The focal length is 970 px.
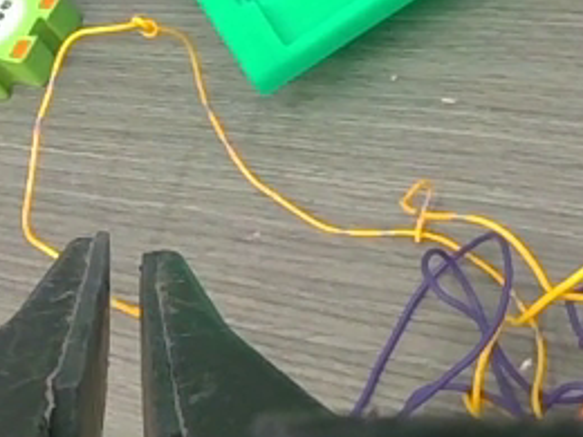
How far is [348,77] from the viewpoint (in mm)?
339

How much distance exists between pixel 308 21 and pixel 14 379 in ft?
0.77

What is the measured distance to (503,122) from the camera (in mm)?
312

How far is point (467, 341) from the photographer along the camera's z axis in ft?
0.93

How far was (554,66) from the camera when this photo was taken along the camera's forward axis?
316 mm

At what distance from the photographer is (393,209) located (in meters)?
0.31

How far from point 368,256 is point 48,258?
0.12 m

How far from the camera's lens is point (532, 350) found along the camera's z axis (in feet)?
0.91

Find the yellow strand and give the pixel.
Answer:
(225, 144)

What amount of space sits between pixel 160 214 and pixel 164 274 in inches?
8.45

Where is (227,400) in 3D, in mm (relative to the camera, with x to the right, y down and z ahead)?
(-6, 16, 88)

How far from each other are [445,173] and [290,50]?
2.41 inches

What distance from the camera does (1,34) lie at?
384mm

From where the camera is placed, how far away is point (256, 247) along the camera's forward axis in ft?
1.05

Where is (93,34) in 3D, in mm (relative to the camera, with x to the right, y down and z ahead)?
(-83, -76, 392)
